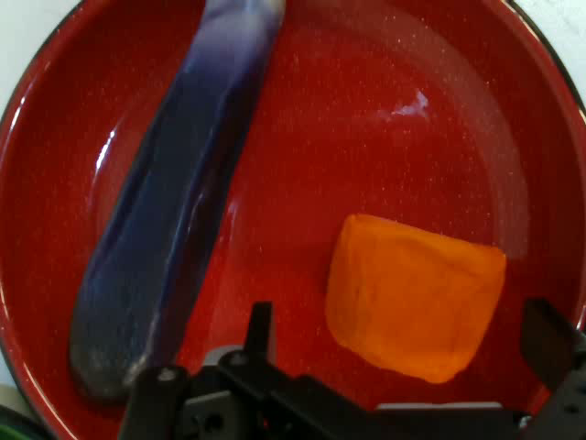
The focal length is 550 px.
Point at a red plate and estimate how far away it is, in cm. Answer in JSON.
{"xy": [366, 120], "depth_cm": 24.9}
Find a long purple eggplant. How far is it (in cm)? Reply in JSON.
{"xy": [175, 230], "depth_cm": 21.9}
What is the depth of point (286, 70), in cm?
25.6
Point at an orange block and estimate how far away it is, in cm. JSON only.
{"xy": [412, 297], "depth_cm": 18.0}
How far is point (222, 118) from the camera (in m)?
0.22
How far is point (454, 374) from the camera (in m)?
0.19
